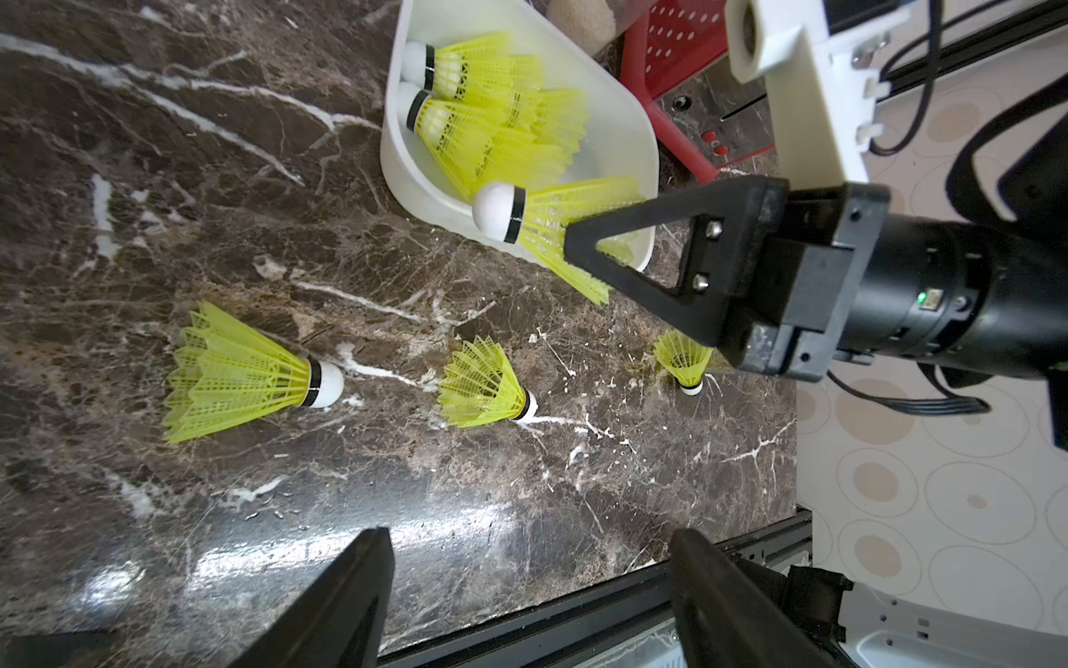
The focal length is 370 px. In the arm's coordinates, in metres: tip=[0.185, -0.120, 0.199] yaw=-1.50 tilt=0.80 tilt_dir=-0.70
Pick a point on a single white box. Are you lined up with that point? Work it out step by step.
Single white box: pixel (398, 180)
Where the gripper would land if lowered straight down: (360, 432)
Error right in the image ~ 0.010 m
Error up in the image ~ 0.153 m
Image right, in the arm's axes = (cos(yaw), sin(yaw)) = (cos(-1.50), sin(-1.50)) = (0.071, -0.997)
Image up, in the arm's axes = (-sin(yaw), cos(yaw)) = (0.997, 0.071)
Move = error right * image right + error up * image up = 0.010 * (0.071, -0.997) + 0.153 * (0.997, 0.071) = (0.153, 0.001) m
New position = tip + move = (0.185, -0.120) + (0.153, 0.001) = (0.338, -0.119) m
Length of the move = sqrt(0.153**2 + 0.001**2) = 0.153 m
Lined up (within 0.02 m)? 0.153 >= 0.02, so no
